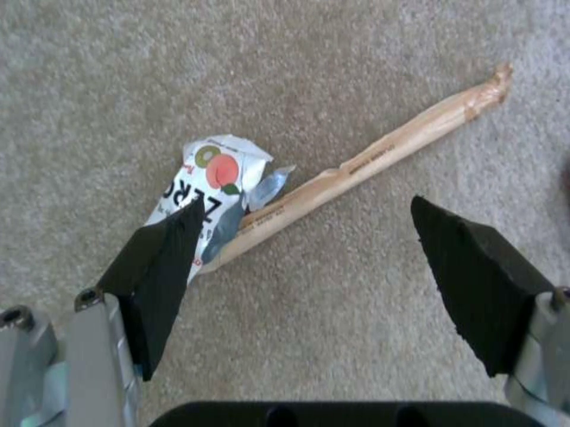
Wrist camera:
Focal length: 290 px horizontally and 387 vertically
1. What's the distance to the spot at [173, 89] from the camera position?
around 207mm
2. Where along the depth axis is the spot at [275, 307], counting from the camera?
around 189mm
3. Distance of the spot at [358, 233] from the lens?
around 201mm
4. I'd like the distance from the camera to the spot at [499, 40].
around 234mm
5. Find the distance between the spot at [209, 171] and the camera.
around 160mm
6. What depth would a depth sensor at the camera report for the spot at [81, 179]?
around 192mm
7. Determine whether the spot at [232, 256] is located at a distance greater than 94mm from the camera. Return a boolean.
true
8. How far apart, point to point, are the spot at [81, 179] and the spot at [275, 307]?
around 147mm
